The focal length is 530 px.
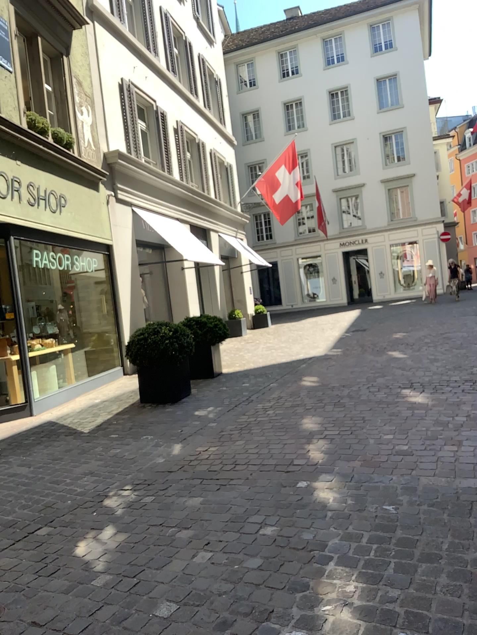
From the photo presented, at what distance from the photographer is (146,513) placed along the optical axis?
127 inches

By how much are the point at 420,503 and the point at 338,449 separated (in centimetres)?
112

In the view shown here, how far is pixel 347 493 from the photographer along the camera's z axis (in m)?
3.12

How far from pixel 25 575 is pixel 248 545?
1.14 meters

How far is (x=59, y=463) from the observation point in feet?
14.5

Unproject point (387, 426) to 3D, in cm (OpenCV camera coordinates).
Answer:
(122, 92, 439)

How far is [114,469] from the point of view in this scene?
165 inches

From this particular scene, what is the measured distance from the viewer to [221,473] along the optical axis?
3.77 meters

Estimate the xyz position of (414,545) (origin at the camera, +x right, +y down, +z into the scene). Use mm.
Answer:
(807, 1060, 2449)

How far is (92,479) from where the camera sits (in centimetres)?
400

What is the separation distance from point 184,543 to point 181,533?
0.13 meters

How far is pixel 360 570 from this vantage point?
229 cm

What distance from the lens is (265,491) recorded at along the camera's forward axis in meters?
3.33

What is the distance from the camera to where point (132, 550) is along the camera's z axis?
2752 mm

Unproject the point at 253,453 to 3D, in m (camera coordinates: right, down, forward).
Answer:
(0.11, 1.08, 4.14)
